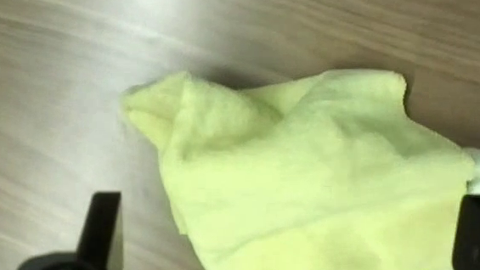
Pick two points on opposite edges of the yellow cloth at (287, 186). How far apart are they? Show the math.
Real span ≈ 16.6 cm
Edge pixels: (165, 188), (465, 184)
Apparent span = √((465 - 165)² + (188 - 184)²) = 300 px
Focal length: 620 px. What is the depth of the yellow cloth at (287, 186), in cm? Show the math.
Depth = focal length × real span / apparent span = 620 × 16.6 / 300 = 34.3 cm
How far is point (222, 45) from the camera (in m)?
0.410
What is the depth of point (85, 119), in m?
0.439
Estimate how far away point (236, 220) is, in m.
0.362
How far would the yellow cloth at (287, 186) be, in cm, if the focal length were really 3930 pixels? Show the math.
Depth = focal length × real span / apparent span = 3930 × 16.6 / 300 = 217.5 cm
